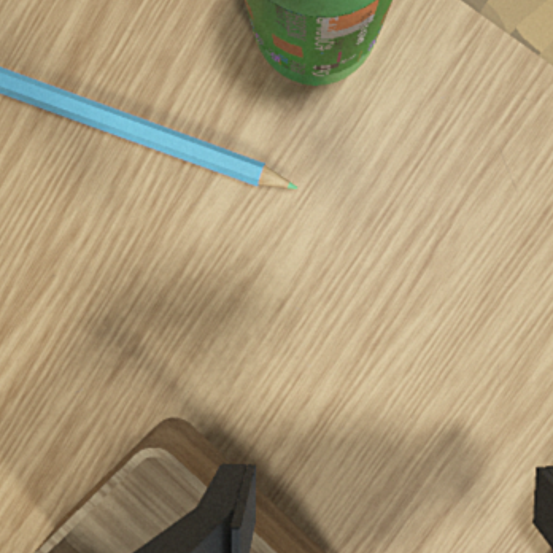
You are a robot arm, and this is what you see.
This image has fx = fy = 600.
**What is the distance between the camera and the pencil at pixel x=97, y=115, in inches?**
roughly 8.9 inches

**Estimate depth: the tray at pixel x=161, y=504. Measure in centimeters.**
roughly 24.2 centimeters

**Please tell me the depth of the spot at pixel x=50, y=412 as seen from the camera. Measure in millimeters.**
roughly 244 millimeters

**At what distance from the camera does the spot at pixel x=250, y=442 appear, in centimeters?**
roughly 24.1 centimeters

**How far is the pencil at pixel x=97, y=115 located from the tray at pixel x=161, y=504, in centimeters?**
roughly 15.3 centimeters

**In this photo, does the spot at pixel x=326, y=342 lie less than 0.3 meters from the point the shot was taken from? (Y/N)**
Y

